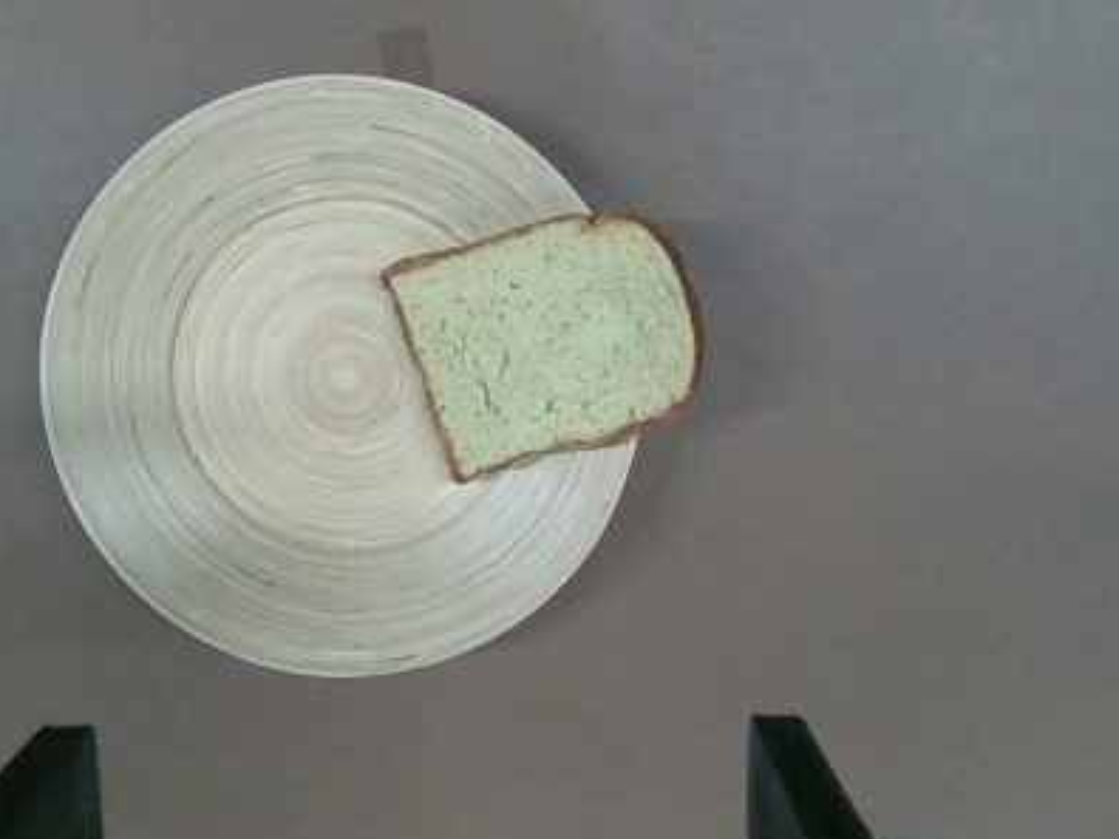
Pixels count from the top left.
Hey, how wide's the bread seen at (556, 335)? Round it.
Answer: about 14 centimetres
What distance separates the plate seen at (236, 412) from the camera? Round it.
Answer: about 58 centimetres
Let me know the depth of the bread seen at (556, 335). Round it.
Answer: about 52 centimetres
